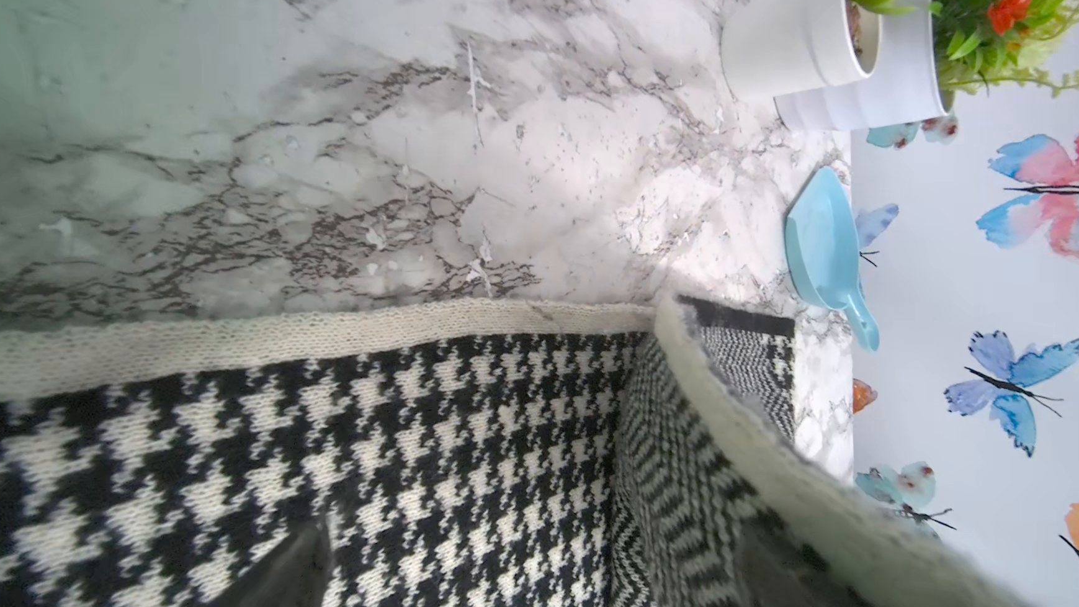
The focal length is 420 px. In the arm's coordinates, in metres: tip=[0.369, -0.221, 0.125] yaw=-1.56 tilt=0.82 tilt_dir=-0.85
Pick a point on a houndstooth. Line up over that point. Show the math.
Houndstooth: pixel (373, 440)
Where the gripper would land: (367, 438)
Gap right in the picture ≈ 0.003 m
Gap up in the picture ≈ -0.001 m
Picture right, in the arm's axes = (cos(yaw), sin(yaw)) = (cos(-1.56), sin(-1.56)) = (0.011, -1.000)
Picture up, in the arm's axes = (-sin(yaw), cos(yaw)) = (1.000, 0.011)
Move = gap right · picture right + gap up · picture up = 0.003 · (0.011, -1.000) + (-0.001) · (1.000, 0.011) = (-0.001, -0.003) m
Target = tip + move = (0.369, -0.221) + (-0.001, -0.003) = (0.368, -0.224) m
Distance to move = √((-0.001)² + (-0.003)²) = 0.003 m
Lined up already (within 0.02 m)? 0.003 < 0.02, so yes
